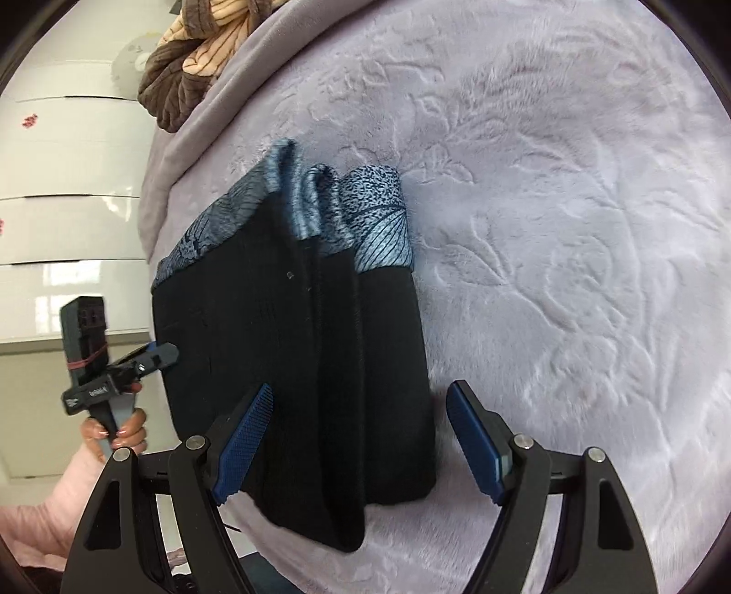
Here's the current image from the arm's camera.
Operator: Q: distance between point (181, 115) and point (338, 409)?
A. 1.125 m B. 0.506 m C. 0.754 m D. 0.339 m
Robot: B
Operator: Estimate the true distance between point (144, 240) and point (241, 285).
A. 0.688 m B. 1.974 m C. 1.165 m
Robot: A
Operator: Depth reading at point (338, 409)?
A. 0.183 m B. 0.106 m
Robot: B
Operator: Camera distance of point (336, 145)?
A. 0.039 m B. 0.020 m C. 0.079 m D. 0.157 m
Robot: D
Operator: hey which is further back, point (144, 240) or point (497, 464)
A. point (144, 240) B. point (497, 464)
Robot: A
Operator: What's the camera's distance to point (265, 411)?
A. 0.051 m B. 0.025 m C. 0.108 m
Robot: C
